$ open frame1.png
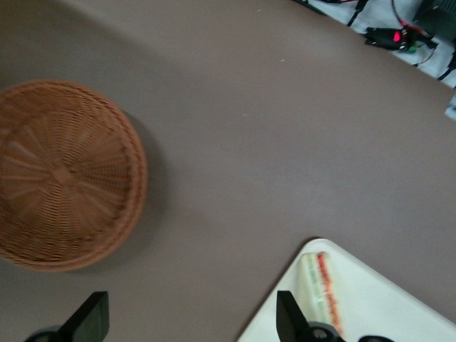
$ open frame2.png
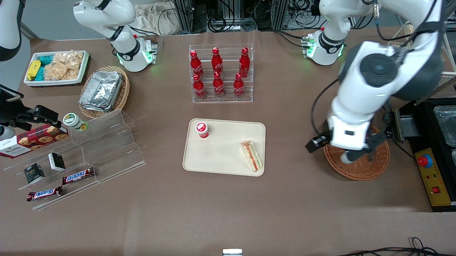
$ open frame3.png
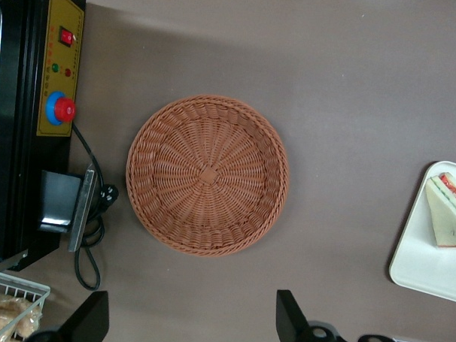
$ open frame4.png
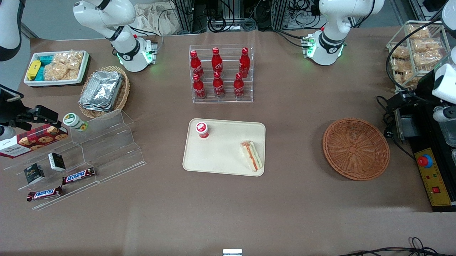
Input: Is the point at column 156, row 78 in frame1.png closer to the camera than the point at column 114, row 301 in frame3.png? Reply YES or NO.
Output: YES
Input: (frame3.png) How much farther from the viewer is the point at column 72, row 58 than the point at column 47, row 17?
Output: Approximately 3.2 in
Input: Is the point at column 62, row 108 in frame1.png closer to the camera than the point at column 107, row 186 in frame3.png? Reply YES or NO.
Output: YES
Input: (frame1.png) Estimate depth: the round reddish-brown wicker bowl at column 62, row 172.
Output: Approximately 18.9 in
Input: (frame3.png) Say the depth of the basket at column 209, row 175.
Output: Approximately 21.9 in
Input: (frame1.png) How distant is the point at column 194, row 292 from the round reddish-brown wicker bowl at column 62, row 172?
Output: Approximately 11.6 in
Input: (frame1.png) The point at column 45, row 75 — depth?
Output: Approximately 19.4 in
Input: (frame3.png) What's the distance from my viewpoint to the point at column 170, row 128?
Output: Approximately 21.7 in
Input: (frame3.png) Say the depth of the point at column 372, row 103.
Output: Approximately 21.6 in
